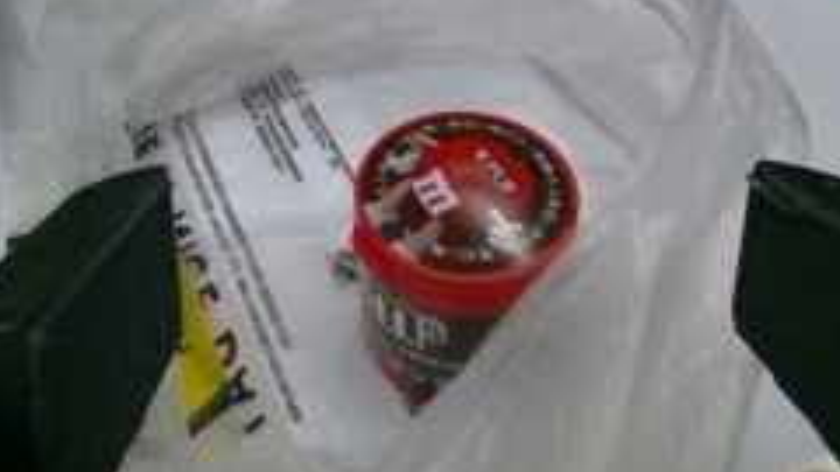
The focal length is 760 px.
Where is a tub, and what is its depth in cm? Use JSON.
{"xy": [460, 242], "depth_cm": 20.2}
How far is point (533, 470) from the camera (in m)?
0.15
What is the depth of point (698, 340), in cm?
16.2
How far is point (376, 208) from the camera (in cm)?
21.1
